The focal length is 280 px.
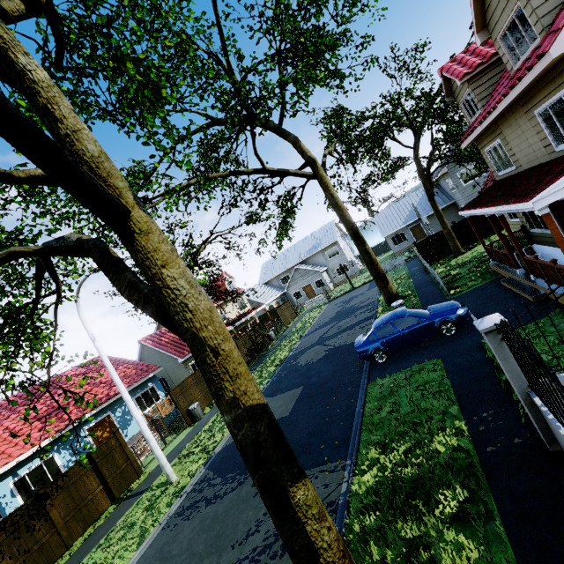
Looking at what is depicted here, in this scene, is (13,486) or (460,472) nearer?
(460,472)

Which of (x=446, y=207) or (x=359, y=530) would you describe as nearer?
(x=359, y=530)

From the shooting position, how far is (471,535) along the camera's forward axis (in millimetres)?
4383

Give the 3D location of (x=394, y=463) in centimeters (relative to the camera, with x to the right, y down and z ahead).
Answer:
(251, 405, 630)

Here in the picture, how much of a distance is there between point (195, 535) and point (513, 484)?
800 centimetres

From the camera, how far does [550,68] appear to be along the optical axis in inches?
277

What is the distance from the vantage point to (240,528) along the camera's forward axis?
7254 mm

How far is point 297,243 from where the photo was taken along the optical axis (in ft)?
163

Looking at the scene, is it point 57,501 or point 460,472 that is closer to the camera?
point 460,472

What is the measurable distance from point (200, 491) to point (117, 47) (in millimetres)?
12813

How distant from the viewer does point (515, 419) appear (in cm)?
583

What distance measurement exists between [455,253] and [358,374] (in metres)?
14.6

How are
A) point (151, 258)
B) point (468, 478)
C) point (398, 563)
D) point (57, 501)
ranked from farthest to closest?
point (57, 501) → point (468, 478) → point (398, 563) → point (151, 258)

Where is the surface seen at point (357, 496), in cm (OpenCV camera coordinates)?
(163, 463, 609)

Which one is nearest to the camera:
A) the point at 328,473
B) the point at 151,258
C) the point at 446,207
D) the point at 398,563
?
the point at 151,258

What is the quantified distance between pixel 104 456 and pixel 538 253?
70.1 ft

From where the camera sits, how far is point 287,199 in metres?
22.6

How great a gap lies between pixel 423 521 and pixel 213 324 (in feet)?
17.5

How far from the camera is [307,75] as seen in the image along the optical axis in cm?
1186

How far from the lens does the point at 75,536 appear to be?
11023 millimetres

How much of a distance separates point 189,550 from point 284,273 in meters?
40.3

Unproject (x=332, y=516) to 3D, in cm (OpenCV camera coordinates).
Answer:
(111, 513, 616)

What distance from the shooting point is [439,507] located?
5.05 meters
